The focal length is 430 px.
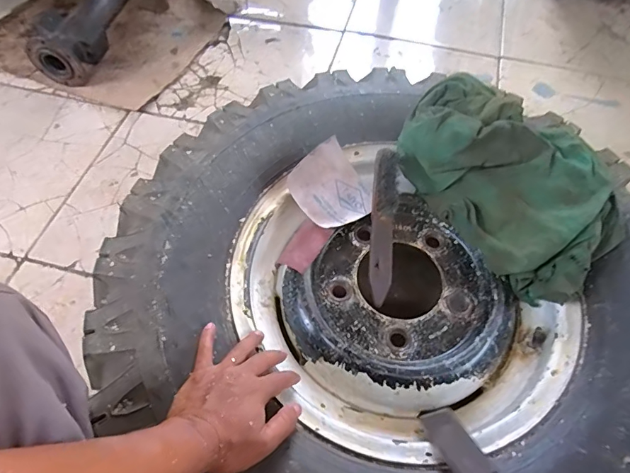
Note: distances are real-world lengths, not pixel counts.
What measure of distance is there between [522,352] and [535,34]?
977mm

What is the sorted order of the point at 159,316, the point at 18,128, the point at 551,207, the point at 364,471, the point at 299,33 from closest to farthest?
the point at 364,471, the point at 159,316, the point at 551,207, the point at 18,128, the point at 299,33

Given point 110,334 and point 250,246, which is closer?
point 110,334

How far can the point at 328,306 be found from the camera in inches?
21.90

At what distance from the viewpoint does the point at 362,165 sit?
671 millimetres

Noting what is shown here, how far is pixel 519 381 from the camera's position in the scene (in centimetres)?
52.4

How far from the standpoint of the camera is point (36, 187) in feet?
2.787

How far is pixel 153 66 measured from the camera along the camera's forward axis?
41.23 inches

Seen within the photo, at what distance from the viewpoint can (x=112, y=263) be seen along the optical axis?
537 mm

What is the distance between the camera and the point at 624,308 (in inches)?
20.01

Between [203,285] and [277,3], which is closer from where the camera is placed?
[203,285]

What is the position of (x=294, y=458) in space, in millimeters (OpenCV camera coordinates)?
(-21, 219, 422)

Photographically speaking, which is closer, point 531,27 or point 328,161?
point 328,161

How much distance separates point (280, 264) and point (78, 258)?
0.405m

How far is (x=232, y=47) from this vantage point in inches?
43.34

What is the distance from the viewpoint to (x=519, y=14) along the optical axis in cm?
123.1

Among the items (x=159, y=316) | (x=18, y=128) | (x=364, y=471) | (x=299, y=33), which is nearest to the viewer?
(x=364, y=471)

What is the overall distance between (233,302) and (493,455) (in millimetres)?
331

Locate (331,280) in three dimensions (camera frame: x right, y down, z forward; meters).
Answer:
(0.022, 0.059, 0.575)

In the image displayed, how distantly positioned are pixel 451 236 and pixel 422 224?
0.145ft

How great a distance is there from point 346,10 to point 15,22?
878 millimetres

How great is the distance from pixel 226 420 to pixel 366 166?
0.428 metres

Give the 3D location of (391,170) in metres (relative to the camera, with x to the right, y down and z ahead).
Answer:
(0.107, -0.093, 0.597)
